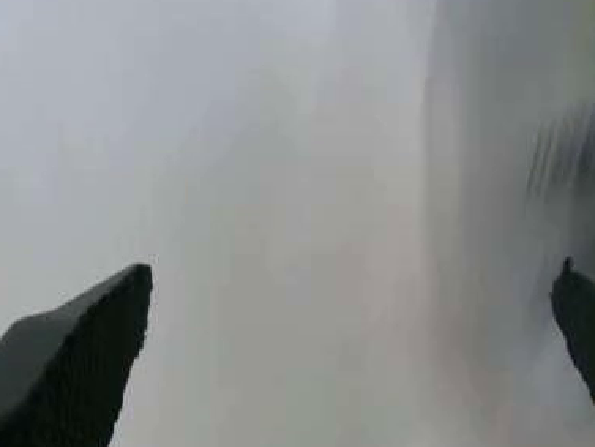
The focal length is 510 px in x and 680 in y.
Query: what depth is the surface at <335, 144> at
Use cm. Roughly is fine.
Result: approximately 37 cm
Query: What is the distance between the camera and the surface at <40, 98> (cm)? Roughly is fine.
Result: approximately 35 cm
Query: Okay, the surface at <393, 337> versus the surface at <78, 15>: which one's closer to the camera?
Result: the surface at <78, 15>
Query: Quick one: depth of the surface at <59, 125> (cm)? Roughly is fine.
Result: approximately 35 cm
